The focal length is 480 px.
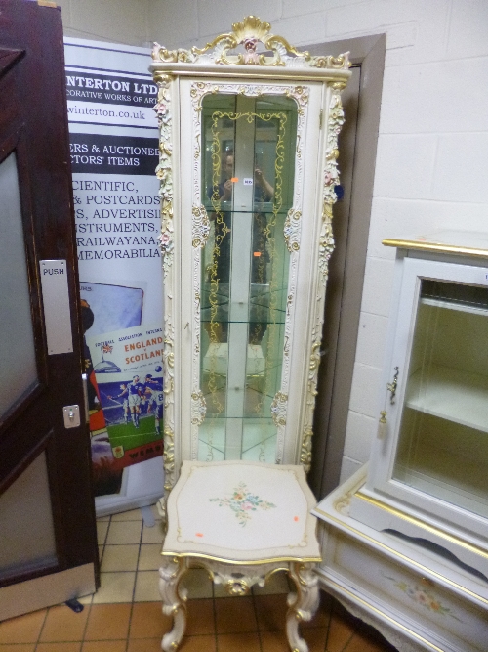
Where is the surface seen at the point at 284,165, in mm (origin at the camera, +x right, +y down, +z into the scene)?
(133, -526, 1566)

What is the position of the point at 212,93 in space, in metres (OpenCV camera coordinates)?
(-0.10, -0.70, 1.44)

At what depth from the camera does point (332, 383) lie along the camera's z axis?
187cm

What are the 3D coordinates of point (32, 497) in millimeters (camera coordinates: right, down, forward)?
(-717, 579, 1616)

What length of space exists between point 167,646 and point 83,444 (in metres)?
0.70

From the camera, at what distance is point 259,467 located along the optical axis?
1.73m

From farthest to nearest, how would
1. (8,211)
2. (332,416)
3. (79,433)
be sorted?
(332,416) → (79,433) → (8,211)

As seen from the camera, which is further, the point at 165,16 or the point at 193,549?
the point at 165,16

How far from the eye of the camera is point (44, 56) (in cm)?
127

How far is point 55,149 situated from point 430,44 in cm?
115

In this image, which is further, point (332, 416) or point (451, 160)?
point (332, 416)

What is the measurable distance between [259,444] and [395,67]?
54.4 inches

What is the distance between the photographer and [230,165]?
1604 mm

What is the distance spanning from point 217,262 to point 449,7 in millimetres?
1020

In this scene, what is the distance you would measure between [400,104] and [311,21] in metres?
0.46

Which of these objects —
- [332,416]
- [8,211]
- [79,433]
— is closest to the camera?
[8,211]

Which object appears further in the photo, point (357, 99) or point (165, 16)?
point (165, 16)

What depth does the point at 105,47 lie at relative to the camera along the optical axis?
174 cm

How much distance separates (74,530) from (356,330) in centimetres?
124

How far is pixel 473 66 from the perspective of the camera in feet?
4.47

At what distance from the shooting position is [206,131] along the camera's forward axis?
1.52 meters

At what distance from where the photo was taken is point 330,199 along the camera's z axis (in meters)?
1.51

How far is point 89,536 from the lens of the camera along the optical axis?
173 cm
